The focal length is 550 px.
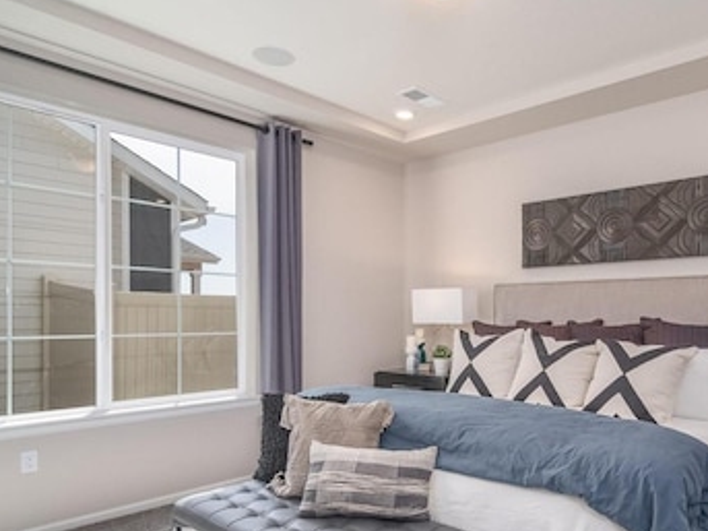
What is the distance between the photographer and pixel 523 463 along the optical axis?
5.92ft

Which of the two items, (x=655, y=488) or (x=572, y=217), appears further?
(x=572, y=217)

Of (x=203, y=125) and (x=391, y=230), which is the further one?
(x=391, y=230)

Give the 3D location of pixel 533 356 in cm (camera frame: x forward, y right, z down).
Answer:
(293, 101, 51)

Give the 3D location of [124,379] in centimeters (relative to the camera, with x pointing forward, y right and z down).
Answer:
(370, -133, 71)

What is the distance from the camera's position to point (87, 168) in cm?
371

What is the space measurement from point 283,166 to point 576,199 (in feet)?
6.83

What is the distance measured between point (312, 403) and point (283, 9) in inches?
74.3

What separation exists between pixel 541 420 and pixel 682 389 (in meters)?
0.90

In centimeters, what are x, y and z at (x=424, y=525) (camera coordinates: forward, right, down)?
(189, 26, 93)

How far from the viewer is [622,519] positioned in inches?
58.9

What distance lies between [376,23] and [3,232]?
2.26 meters

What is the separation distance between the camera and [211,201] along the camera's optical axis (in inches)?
163

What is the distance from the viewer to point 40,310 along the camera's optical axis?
3.53 meters

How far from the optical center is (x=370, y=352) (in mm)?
4727

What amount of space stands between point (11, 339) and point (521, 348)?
279cm

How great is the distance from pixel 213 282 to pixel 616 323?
8.97 ft

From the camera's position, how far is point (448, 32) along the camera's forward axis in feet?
9.64

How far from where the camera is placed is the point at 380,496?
6.50 feet

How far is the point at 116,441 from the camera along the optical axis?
139 inches

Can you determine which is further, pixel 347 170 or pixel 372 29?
pixel 347 170

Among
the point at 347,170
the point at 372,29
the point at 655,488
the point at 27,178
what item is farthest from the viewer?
the point at 347,170

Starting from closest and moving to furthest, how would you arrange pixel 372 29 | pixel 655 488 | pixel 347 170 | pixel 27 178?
pixel 655 488, pixel 372 29, pixel 27 178, pixel 347 170
